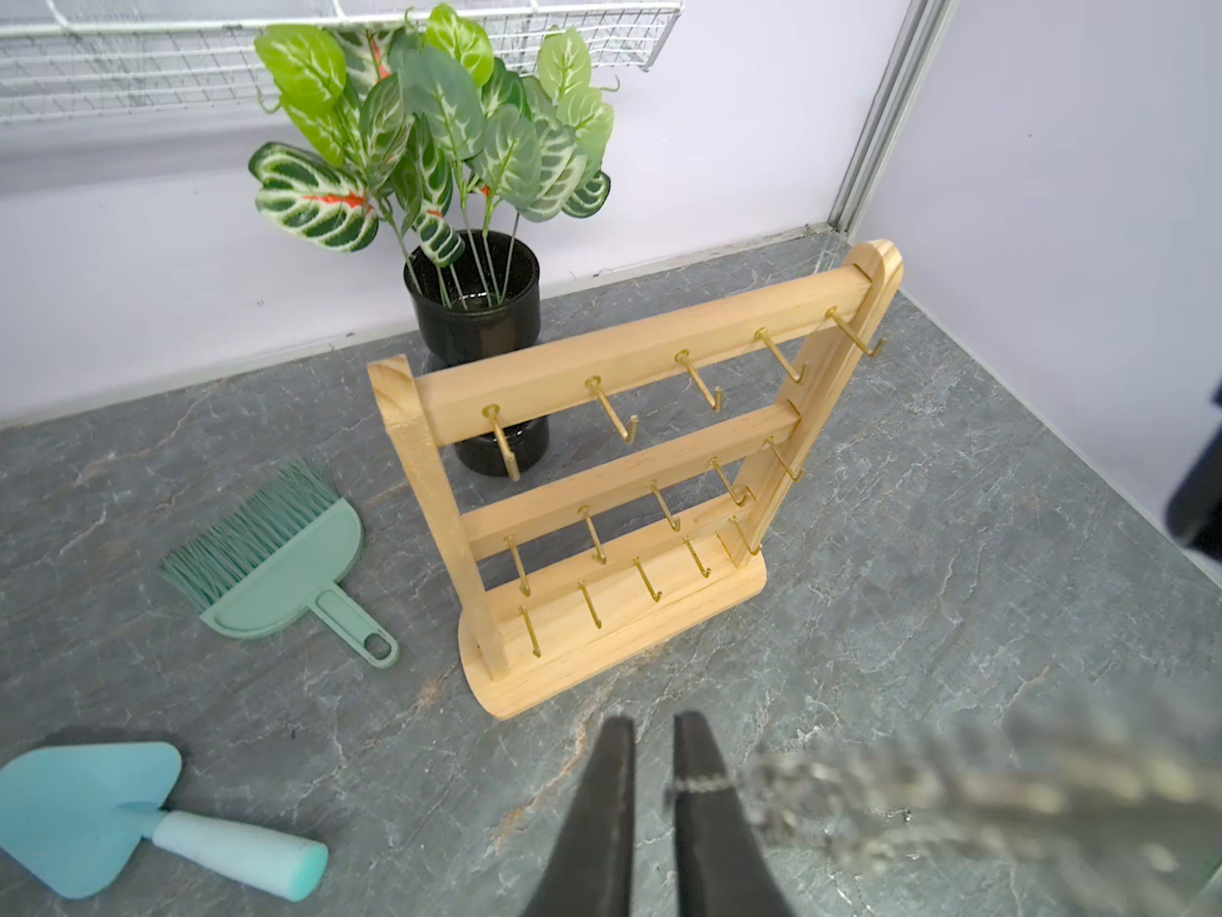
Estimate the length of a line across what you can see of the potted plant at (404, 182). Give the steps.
Actual size ≈ 22.7 cm
Edges: (254, 175), (608, 193)
Apparent size = √((608 − 254)² + (193 − 175)²) = 354 px
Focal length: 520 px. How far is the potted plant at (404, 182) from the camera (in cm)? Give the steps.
Distance from the camera = focal length × actual size ÷ apparent size = 520 × 22.7 ÷ 354 = 33.3 cm
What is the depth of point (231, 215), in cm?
45.6
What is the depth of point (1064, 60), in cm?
54.7
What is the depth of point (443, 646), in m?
0.39
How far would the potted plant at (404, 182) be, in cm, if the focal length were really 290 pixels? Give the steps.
Distance from the camera = focal length × actual size ÷ apparent size = 290 × 22.7 ÷ 354 = 18.6 cm
